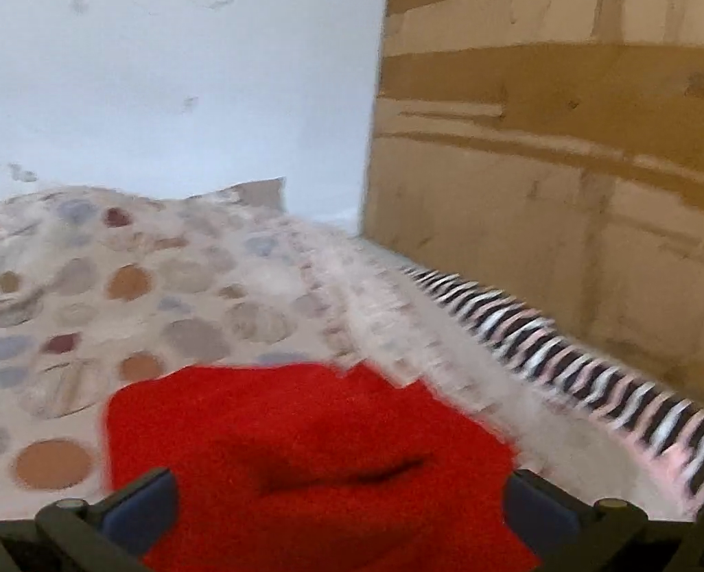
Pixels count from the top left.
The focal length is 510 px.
Q1. Camera distance of the spot at (20, 296)? Answer in a sentence.
A1. The spot at (20, 296) appears at a camera distance of 50.0 centimeters.

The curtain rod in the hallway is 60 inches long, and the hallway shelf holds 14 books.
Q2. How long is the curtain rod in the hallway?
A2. 60 inches

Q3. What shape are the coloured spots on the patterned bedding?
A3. The spots are round, like circles or ovals.

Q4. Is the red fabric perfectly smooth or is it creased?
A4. The red fabric is creased, with a visible fold in it.

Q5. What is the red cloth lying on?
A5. It is lying on a soft, light-coloured patterned cover that looks like bedding.

